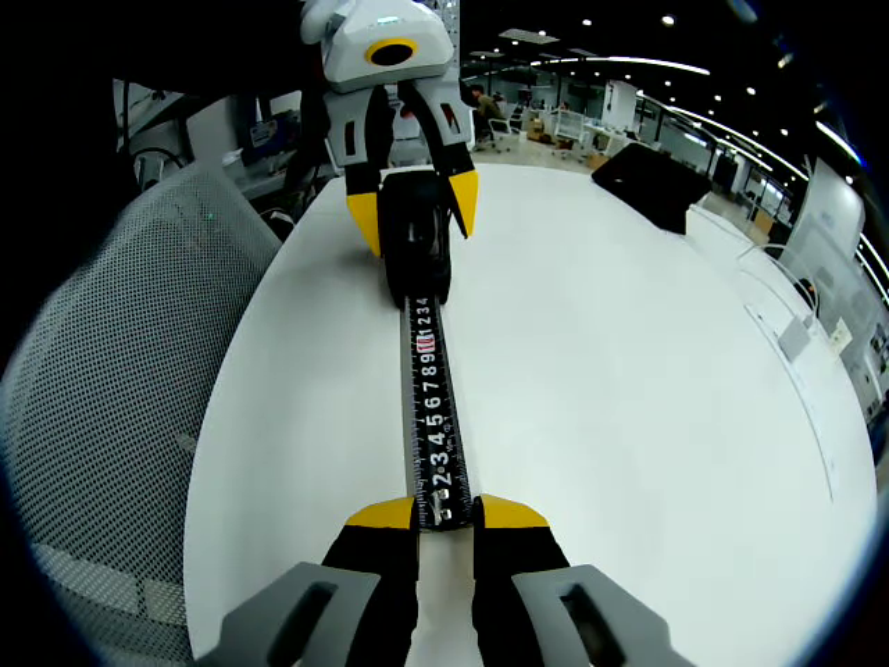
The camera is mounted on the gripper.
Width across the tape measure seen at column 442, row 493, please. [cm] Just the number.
2.3

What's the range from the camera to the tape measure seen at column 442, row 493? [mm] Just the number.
114

